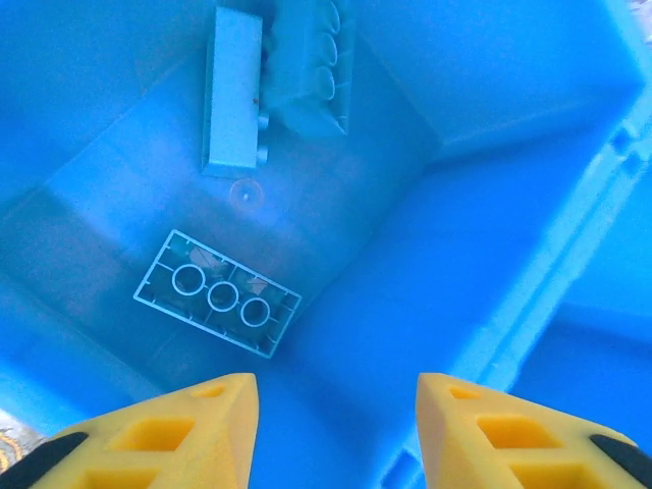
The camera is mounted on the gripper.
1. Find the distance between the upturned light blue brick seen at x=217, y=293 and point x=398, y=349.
Roughly 9.1 cm
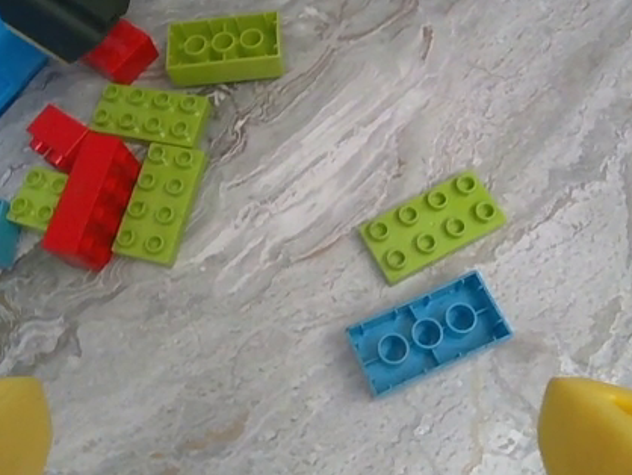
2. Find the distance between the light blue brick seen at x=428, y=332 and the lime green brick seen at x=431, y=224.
Roughly 5.3 cm
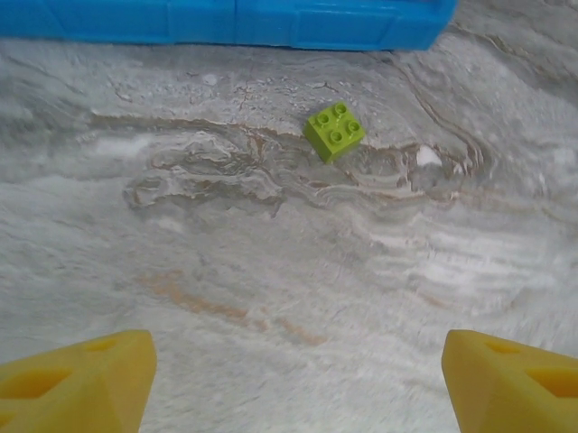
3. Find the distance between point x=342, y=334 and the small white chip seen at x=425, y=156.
Roughly 15.3 cm
